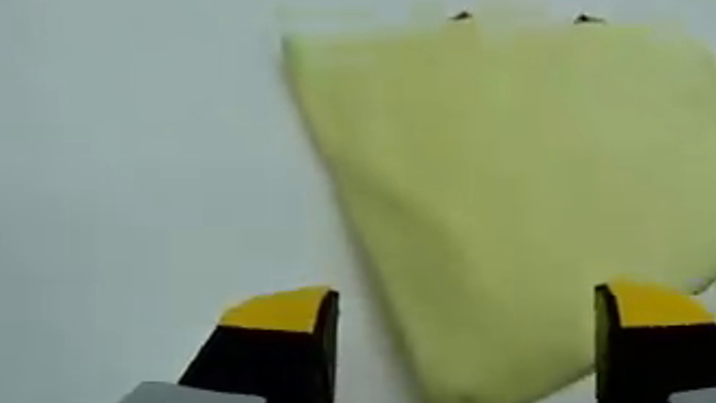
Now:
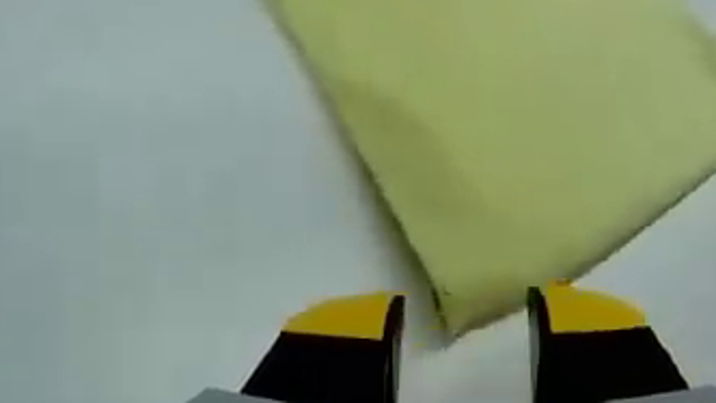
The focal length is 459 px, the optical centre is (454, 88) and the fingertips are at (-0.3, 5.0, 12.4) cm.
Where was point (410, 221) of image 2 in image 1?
[413, 316]
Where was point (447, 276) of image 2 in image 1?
[447, 373]
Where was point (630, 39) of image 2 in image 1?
[666, 111]
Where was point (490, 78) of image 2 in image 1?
[511, 165]
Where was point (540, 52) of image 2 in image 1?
[567, 133]
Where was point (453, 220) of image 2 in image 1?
[458, 314]
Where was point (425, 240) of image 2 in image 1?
[427, 336]
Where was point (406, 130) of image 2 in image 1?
[415, 217]
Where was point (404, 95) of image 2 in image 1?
[415, 179]
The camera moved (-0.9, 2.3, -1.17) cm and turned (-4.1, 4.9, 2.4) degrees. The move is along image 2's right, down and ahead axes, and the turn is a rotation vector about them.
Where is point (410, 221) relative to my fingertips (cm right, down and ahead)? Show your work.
In image 1: (413, 316)
Lens distortion: too large to triangulate
Depth ≈ 16.0 cm
Right of the camera ≈ -1.6 cm
Down from the camera ≈ 4.8 cm
From the fingertips = (right, down, depth) − fingertips = (-1.6, 4.8, 16.0) − (-0.3, 5.0, 12.4) = (-1.3, -0.2, 3.6) cm
Between the fingers? no
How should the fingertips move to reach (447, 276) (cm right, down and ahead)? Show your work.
In image 1: (447, 373)
Lens distortion: too large to triangulate
Depth ≈ 14.8 cm
Right of the camera ≈ -0.2 cm
Down from the camera ≈ 6.5 cm
From the fingertips = (right, down, depth) − fingertips = (-0.2, 6.5, 14.8) − (-0.3, 5.0, 12.4) = (0.1, 1.5, 2.4) cm
Between the fingers? no
